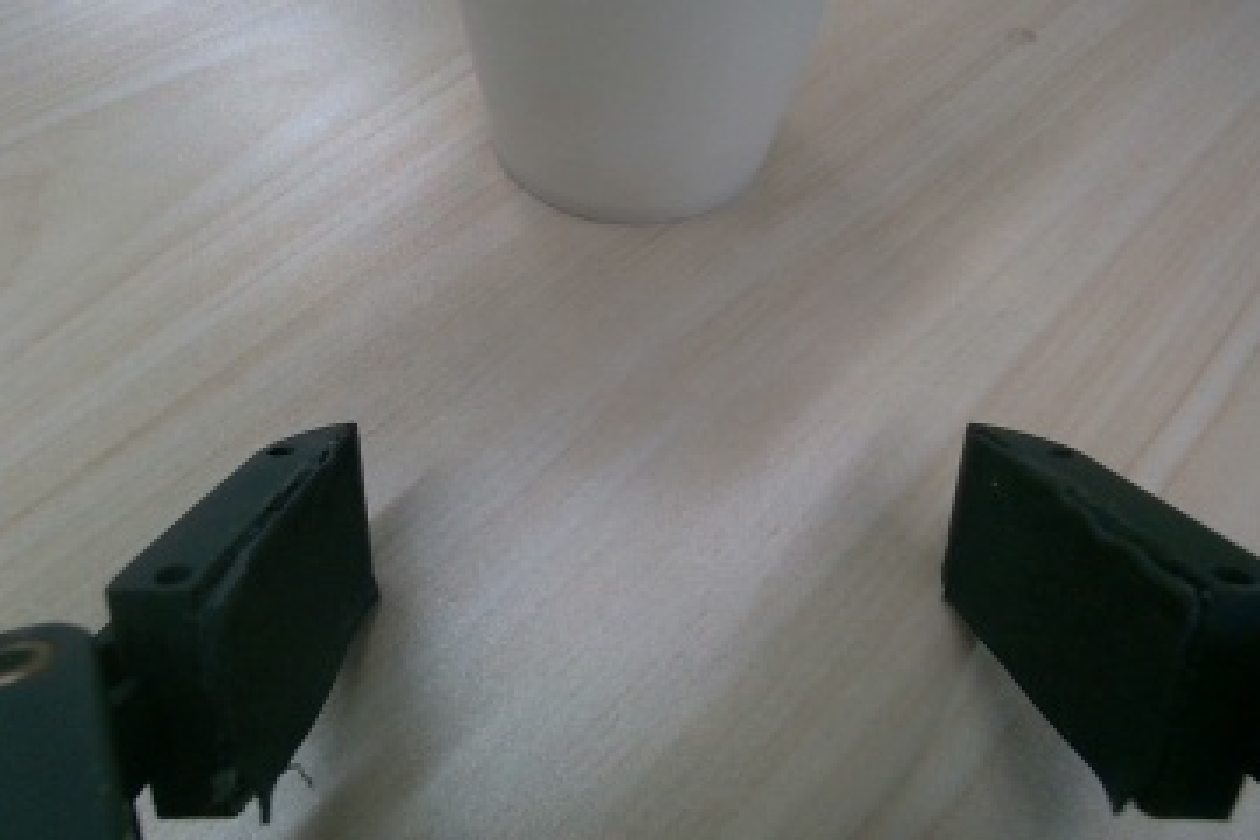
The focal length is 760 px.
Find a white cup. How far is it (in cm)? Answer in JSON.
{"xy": [638, 89], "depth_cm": 11.0}
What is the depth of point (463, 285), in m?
0.129
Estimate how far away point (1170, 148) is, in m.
0.145
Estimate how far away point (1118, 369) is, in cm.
12.1
